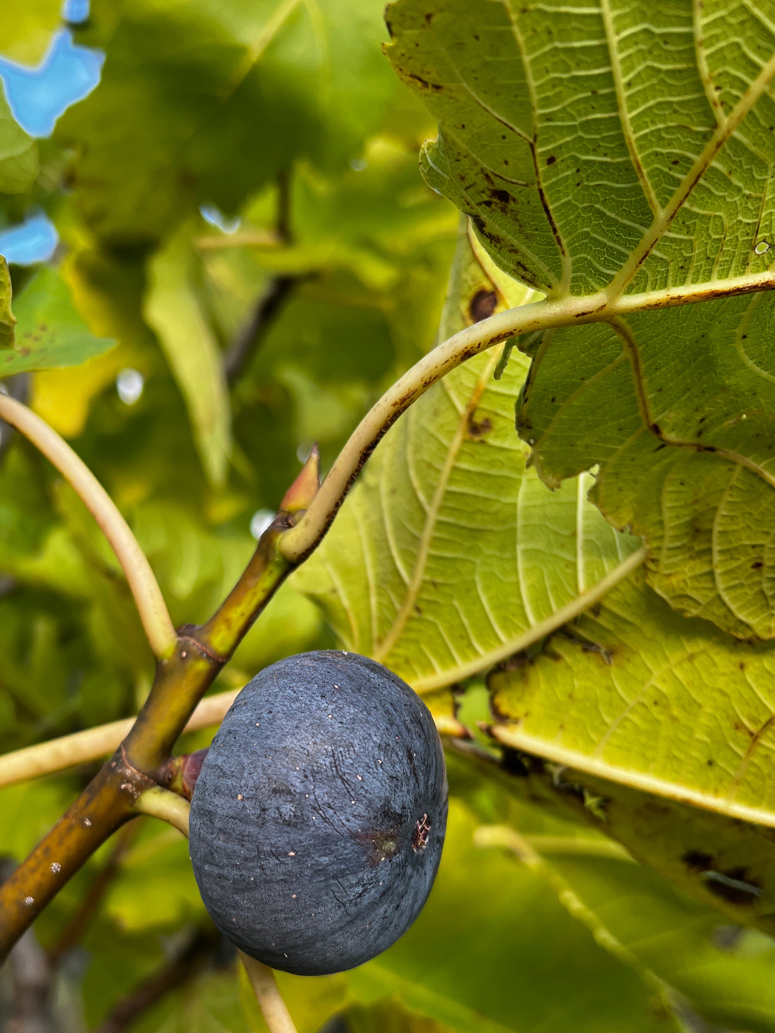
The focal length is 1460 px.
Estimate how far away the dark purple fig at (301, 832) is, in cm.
17.7
